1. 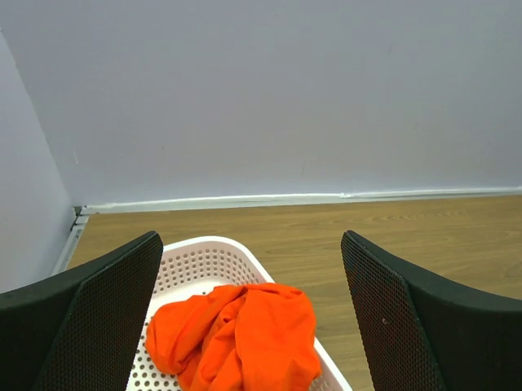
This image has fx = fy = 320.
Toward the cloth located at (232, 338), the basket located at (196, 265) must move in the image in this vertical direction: down.
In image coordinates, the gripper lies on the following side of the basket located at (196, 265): right.
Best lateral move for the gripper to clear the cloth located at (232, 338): right.
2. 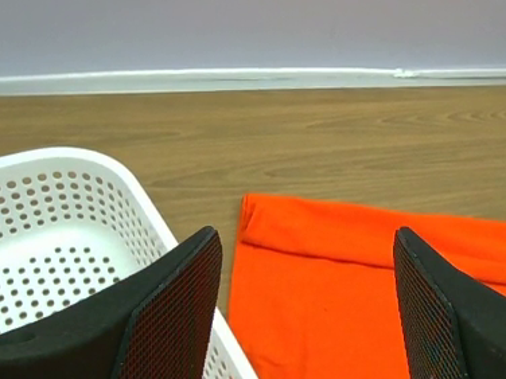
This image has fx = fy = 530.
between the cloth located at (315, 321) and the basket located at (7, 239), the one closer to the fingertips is the cloth.
